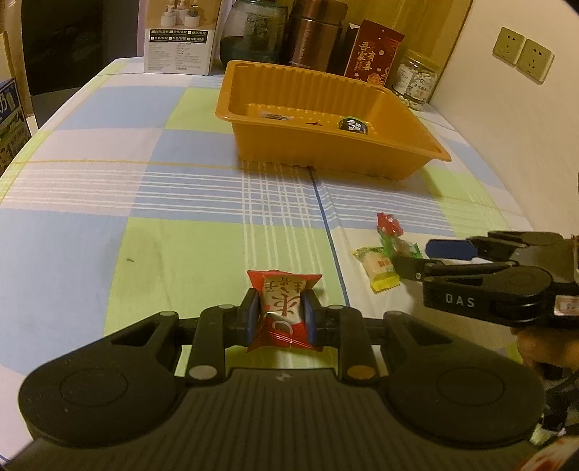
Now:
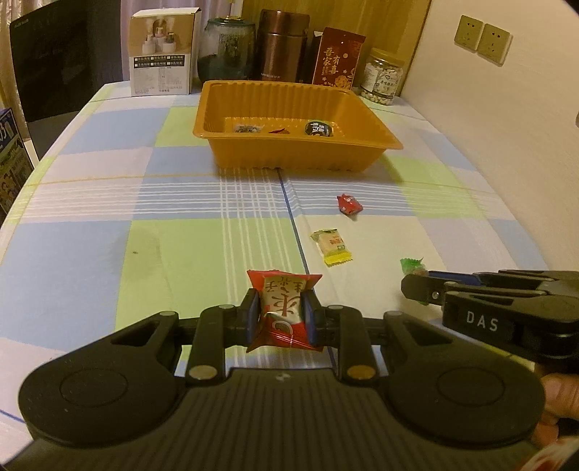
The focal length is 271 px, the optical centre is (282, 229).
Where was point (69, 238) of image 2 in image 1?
[52, 233]
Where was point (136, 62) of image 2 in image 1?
[152, 35]
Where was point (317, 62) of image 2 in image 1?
[351, 56]
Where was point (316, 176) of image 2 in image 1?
[353, 181]
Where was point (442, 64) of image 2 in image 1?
[477, 74]
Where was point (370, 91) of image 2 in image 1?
[402, 94]
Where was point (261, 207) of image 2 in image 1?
[291, 213]
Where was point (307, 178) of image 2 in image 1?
[343, 183]
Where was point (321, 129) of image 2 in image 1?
[357, 127]
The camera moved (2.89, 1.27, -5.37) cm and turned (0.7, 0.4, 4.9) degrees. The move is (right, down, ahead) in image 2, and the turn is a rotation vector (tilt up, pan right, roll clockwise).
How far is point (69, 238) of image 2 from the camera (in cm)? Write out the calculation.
Match in image 1: (52, 233)
Lens distortion: too large to triangulate
Depth ≈ 22.3 cm
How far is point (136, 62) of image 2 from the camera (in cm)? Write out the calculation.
Match in image 1: (152, 35)
Lens distortion: too large to triangulate
Depth ≈ 40.8 cm
